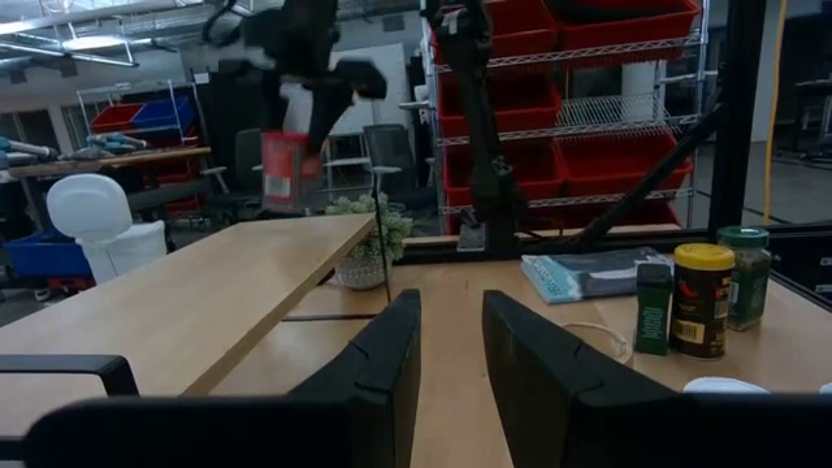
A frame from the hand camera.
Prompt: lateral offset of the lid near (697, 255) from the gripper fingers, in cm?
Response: Right: 25.0 cm

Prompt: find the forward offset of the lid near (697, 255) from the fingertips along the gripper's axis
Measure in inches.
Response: 10.5 in

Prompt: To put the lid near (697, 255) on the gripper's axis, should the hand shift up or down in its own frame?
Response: Down

